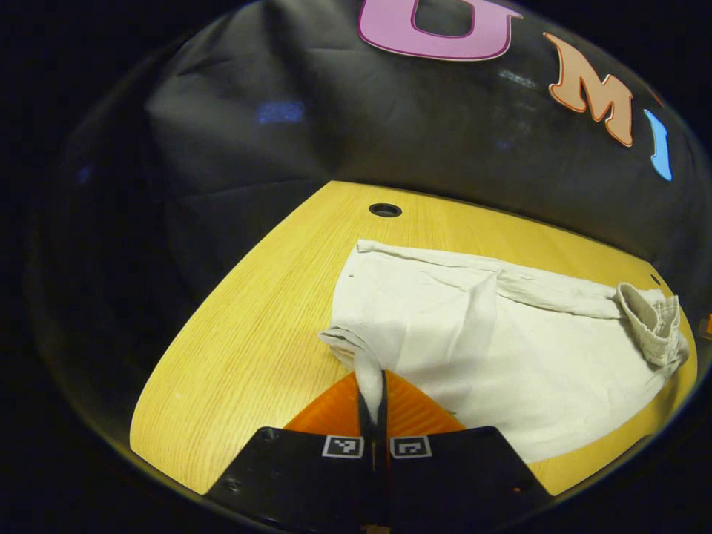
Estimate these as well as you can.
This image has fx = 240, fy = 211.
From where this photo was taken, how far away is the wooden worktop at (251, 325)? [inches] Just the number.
6.8

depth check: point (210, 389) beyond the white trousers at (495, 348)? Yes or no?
No

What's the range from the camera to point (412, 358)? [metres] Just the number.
0.153

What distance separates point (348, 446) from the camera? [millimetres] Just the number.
61

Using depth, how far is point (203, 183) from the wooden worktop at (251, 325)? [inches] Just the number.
16.2

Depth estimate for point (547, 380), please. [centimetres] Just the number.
12.4

